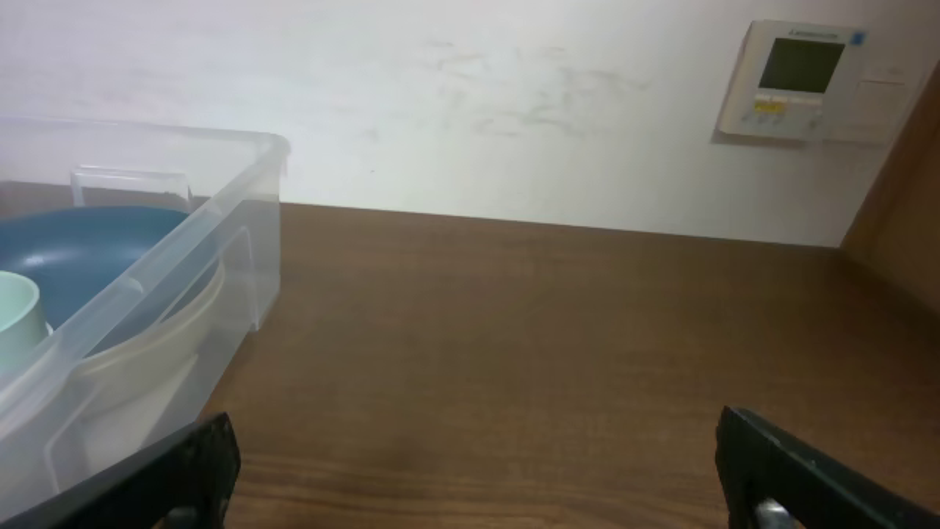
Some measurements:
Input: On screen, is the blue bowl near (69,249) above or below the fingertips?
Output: Above
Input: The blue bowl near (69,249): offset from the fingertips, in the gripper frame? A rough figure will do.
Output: 32 centimeters to the left, then 8 centimeters down, then 27 centimeters forward
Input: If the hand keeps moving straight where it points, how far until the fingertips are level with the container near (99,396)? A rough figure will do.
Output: Around 7 centimeters
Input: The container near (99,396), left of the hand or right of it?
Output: Left
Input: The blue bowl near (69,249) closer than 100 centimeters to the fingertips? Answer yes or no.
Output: Yes
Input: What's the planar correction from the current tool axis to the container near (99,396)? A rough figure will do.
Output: 14 centimeters to the left, then 5 centimeters down
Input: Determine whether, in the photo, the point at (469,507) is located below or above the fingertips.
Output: Below
